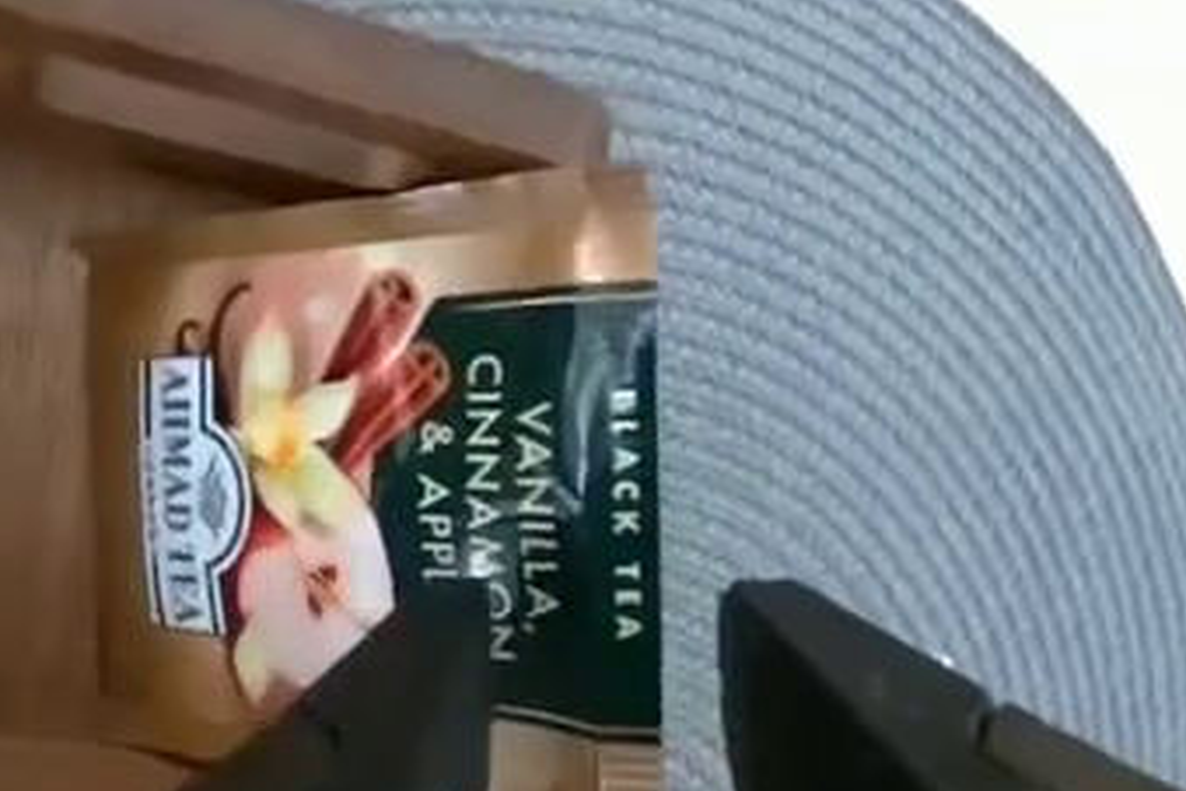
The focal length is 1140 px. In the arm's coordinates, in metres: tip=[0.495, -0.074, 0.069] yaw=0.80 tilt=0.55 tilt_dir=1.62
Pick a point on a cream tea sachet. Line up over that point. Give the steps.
Cream tea sachet: pixel (369, 477)
Going straight down, the gripper lands at: (604, 603)
Gap right in the picture ≈ -0.019 m
Gap up in the picture ≈ 0.012 m
Picture right, in the arm's axes = (cos(yaw), sin(yaw)) = (cos(0.80), sin(0.80)) = (0.697, 0.717)
Picture up, in the arm's axes = (-sin(yaw), cos(yaw)) = (-0.717, 0.697)
Move = gap right · picture right + gap up · picture up = -0.019 · (0.697, 0.717) + 0.012 · (-0.717, 0.697) = (-0.022, -0.005) m
Target = tip + move = (0.495, -0.074) + (-0.022, -0.005) = (0.473, -0.079) m
Distance to move = √((-0.022)² + (-0.005)²) = 0.023 m
Lined up already (within 0.02 m)? 0.023 ≥ 0.02, so no
